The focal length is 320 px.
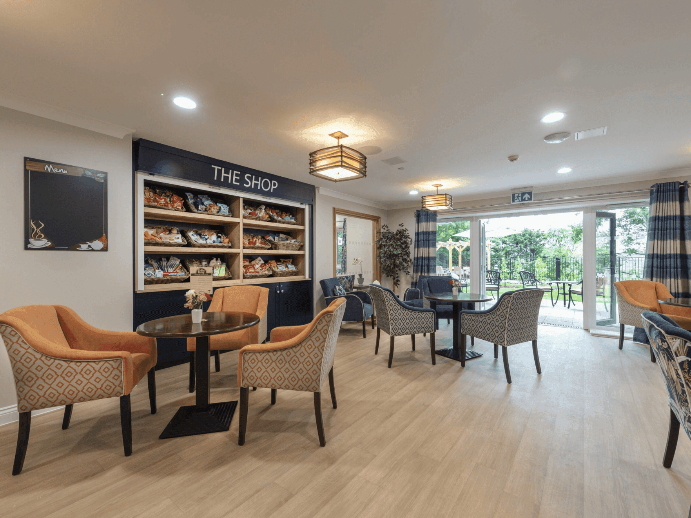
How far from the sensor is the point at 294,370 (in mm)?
2144

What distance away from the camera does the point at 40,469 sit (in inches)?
76.0

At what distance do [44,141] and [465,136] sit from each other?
3.74 meters

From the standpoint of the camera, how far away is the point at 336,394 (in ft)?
9.63

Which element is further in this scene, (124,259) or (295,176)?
(295,176)

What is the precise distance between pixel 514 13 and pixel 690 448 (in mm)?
2858

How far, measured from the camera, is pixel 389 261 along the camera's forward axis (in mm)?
7073

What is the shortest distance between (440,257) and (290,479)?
19.6ft

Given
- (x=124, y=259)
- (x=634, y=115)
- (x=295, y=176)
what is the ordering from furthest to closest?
(x=295, y=176), (x=124, y=259), (x=634, y=115)

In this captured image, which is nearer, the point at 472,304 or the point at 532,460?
the point at 532,460

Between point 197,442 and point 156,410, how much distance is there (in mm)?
669

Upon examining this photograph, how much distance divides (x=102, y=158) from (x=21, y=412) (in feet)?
7.30

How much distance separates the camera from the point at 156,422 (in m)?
2.45

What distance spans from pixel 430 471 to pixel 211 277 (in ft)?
6.81

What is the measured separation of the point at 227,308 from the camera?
11.2 ft

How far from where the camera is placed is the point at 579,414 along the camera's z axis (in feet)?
8.23

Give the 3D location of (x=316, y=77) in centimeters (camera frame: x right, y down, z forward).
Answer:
(-19, -122, 219)

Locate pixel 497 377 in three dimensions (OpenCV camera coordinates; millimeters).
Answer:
(1566, 1221, 3296)

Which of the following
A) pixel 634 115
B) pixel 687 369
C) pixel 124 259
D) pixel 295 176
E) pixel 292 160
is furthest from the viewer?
pixel 295 176

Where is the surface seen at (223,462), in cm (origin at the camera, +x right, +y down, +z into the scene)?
(-73, 124, 197)

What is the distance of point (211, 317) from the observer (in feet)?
9.13

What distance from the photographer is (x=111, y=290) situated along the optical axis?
3.14 metres
